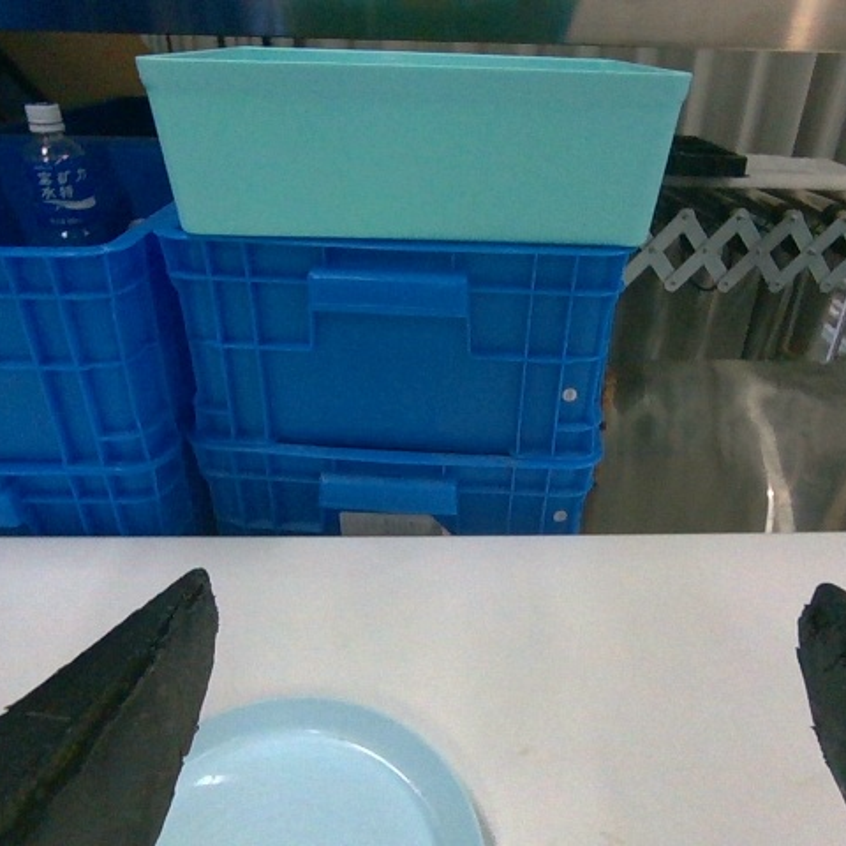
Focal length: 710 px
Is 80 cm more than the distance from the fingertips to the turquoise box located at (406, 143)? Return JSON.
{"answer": true}
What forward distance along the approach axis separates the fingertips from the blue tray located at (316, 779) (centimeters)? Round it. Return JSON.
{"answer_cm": 14}
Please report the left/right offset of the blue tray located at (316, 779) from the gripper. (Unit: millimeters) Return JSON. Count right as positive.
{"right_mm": -73}
